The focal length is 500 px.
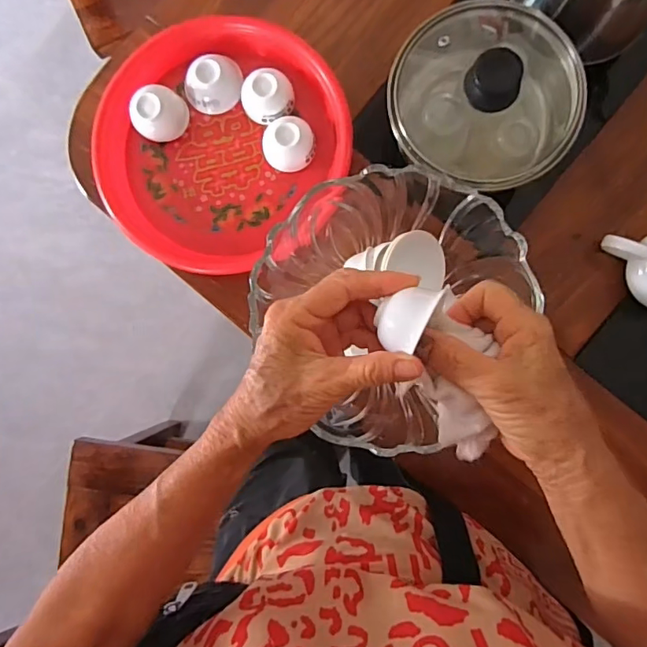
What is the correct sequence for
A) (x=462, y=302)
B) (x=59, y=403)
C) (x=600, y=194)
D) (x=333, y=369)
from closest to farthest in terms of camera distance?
1. (x=333, y=369)
2. (x=462, y=302)
3. (x=600, y=194)
4. (x=59, y=403)

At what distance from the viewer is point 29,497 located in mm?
1257

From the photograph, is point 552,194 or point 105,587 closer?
point 105,587

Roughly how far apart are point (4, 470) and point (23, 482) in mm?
73

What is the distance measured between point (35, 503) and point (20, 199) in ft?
2.468

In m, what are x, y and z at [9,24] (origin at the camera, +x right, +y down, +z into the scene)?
(-0.828, -0.789, 1.321)

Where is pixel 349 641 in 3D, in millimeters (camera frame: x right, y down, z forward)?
(14, 178, 281)

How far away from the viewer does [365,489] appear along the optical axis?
44.8 cm

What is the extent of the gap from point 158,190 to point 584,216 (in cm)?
43.8

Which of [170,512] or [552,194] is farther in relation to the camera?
[552,194]

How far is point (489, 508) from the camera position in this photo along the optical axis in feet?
1.621

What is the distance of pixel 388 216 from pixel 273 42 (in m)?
0.233

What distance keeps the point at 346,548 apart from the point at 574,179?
417 millimetres

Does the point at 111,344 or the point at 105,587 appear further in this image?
the point at 111,344

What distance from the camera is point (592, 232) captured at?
0.501 m

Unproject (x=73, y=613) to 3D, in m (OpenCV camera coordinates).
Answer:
(-0.141, 0.163, 0.283)

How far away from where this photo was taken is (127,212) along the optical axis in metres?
0.514

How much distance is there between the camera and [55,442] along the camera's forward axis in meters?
1.240

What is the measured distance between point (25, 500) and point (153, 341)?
0.507 meters

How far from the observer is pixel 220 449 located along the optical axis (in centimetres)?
29.0

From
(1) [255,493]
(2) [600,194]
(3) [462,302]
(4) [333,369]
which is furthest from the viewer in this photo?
(1) [255,493]

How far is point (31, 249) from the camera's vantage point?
1272mm

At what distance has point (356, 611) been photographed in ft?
1.004
